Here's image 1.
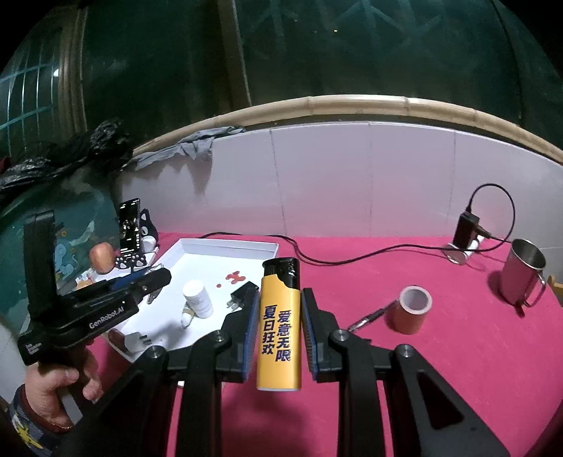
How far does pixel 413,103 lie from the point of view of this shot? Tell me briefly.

It's about 323 mm away.

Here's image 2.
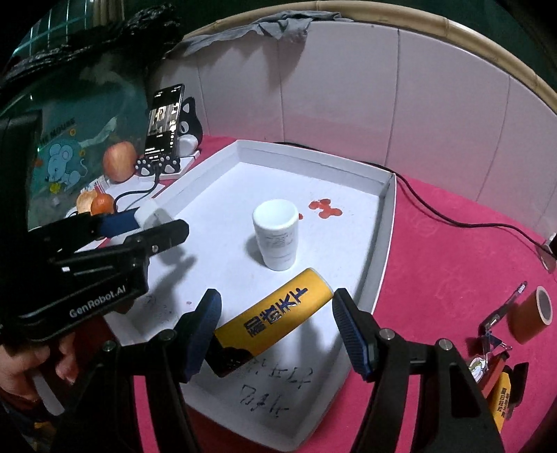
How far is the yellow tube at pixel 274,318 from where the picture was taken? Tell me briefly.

It's 104 mm away.

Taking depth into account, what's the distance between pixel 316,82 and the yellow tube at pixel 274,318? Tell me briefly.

I get 346 mm.

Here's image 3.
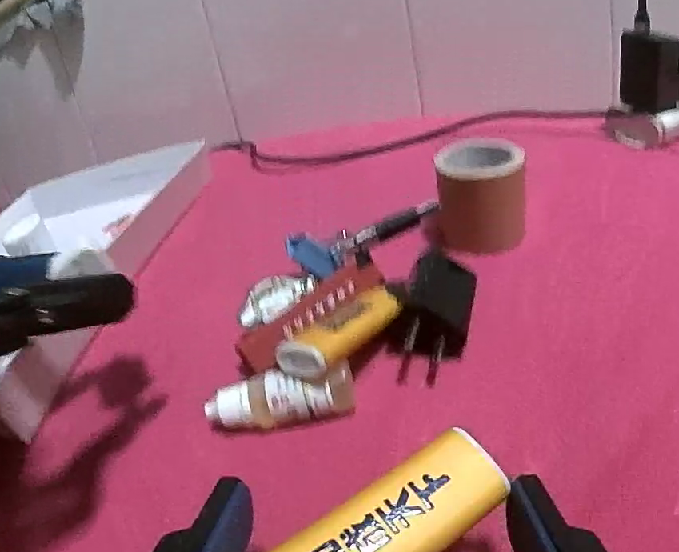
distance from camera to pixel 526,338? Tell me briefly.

203 mm from the camera.

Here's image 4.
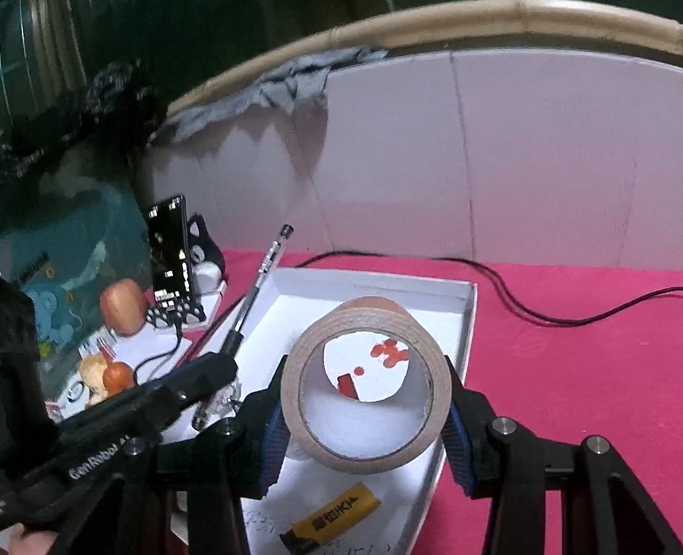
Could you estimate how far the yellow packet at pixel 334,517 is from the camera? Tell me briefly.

It's 186 mm away.

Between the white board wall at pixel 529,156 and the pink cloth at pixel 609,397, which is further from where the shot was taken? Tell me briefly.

The more distant is the white board wall.

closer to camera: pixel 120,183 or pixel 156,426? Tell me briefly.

Pixel 156,426.

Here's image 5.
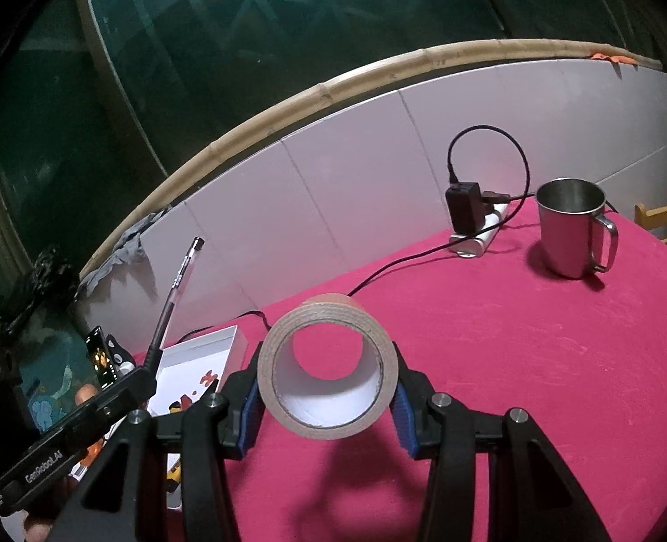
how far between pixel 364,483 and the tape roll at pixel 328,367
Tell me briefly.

~153 mm

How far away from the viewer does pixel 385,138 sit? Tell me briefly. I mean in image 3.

About 439 mm.

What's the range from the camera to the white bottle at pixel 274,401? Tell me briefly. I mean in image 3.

Around 183 mm.

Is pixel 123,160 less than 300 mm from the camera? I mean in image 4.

No

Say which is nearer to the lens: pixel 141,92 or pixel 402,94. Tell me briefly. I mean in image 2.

Should be pixel 402,94.

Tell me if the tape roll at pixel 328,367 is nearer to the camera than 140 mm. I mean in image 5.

No

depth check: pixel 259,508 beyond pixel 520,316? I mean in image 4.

No

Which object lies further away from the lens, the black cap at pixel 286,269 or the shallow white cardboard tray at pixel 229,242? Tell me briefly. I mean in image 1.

The shallow white cardboard tray is deeper.

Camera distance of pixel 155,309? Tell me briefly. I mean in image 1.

It's roughly 345 mm from the lens.

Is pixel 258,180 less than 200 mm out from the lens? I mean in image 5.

No

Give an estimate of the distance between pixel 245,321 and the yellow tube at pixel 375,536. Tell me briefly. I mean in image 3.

Close to 150 mm.

